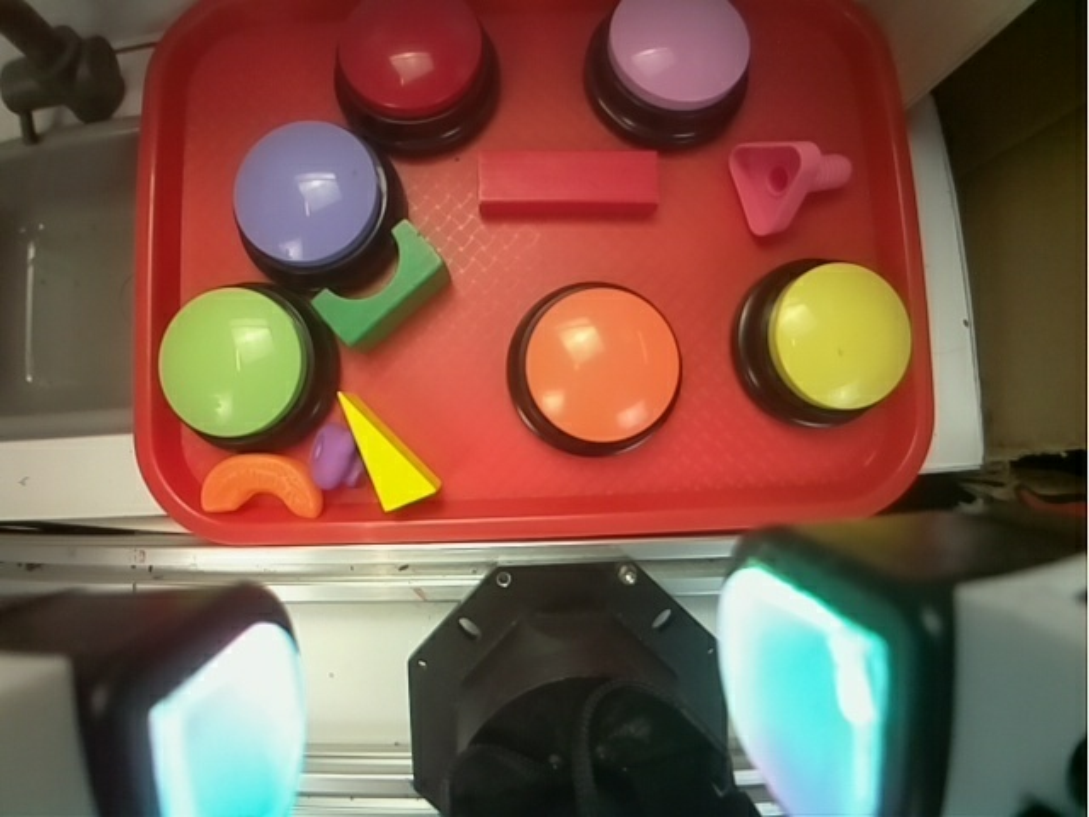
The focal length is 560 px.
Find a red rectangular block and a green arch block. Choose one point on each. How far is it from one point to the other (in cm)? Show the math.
Red rectangular block: pixel (567, 184), depth ≈ 27.8 cm
Green arch block: pixel (385, 297), depth ≈ 26.7 cm
Offset across the image ≈ 10.6 cm
Depth offset = 27.8 − 26.7 = 1.1 cm
Straight-line distance = √(offset across the image² + depth offset²) = √(10.6² + 1.1²) = 10.7 cm
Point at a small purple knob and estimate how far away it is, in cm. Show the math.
Location: (336, 457)
Opposite edges: (327, 423), (341, 486)
Span in pixels = √((341 − 327)² + (486 − 423)²) = 65 px
True span ≈ 3.1 cm
Distance from the camera = focal length × true span / span in pixels = 560 × 3.1 / 65 = 26.7 cm
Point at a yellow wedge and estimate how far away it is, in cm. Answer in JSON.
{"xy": [387, 457], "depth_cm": 26.2}
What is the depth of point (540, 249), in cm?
28.9
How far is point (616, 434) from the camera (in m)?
0.256
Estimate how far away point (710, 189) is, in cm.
29.4
